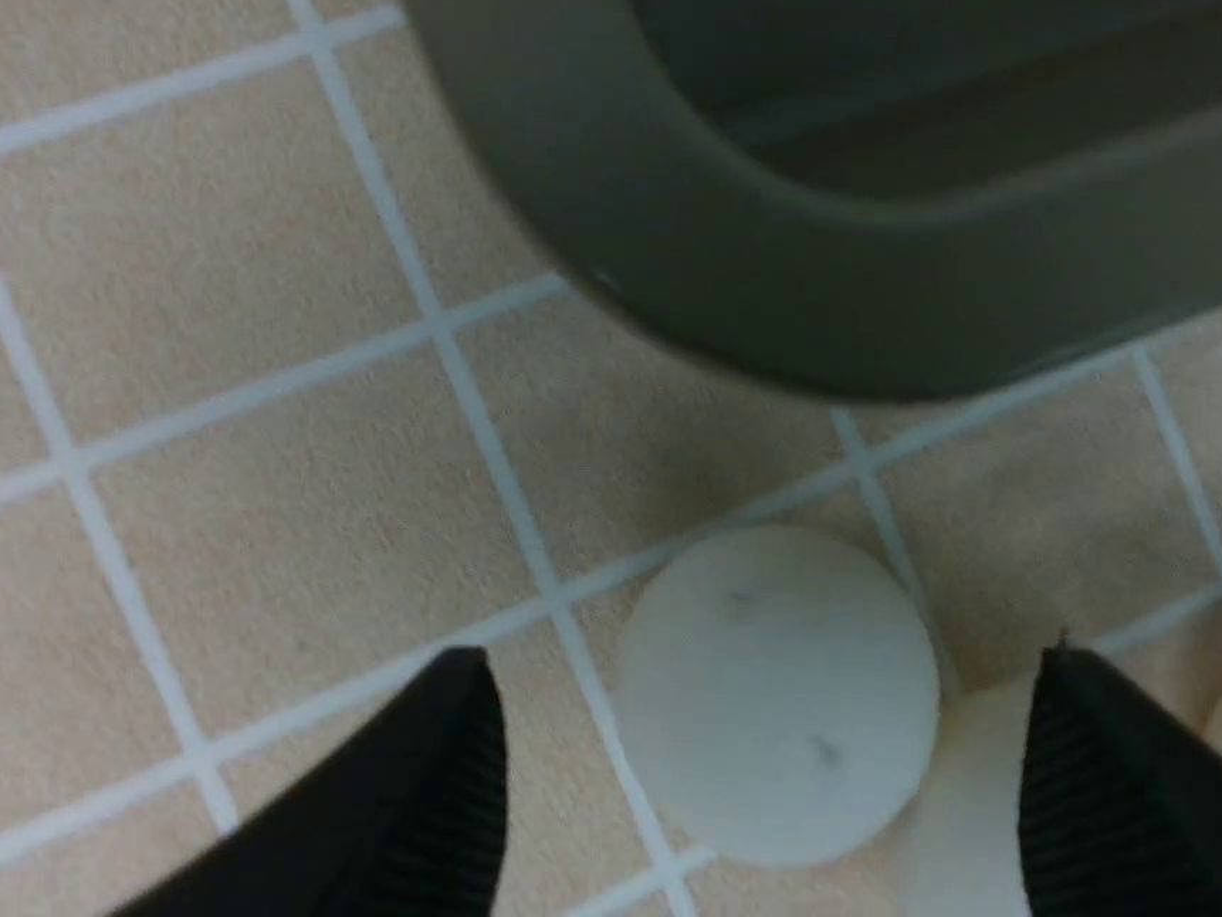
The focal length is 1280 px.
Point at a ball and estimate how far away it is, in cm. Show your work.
Pixel: (778, 677)
Edges: (613, 696), (938, 696)
Size in the image = 938 - 613 = 325 px
True size ≈ 3.8 cm
Distance = focal length · true size / size in the image = 1280 · 3.8 / 325 = 15.0 cm
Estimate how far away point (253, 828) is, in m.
0.084
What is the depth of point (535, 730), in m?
0.172
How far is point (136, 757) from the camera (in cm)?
16.0
